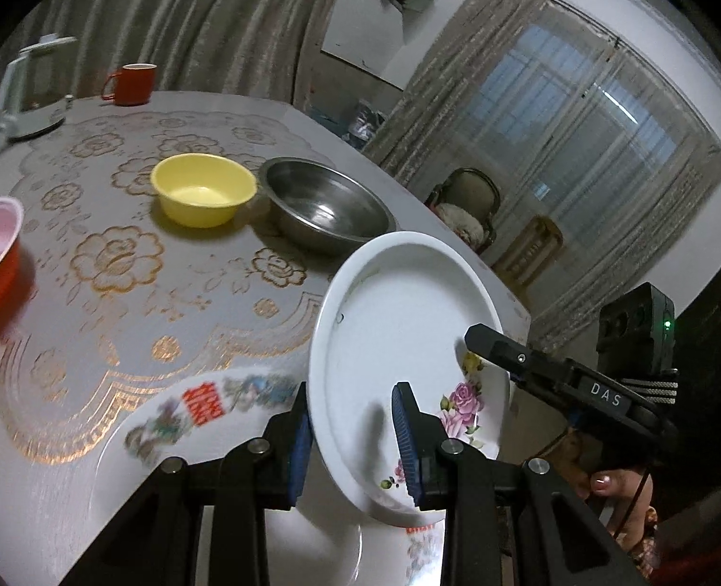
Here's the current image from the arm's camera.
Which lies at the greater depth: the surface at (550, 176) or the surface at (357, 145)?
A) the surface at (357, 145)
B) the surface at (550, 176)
A
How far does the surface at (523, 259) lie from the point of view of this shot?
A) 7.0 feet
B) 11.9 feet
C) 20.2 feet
A
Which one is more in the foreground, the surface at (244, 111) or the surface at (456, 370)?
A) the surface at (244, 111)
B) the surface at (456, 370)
B
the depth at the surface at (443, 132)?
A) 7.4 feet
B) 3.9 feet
A
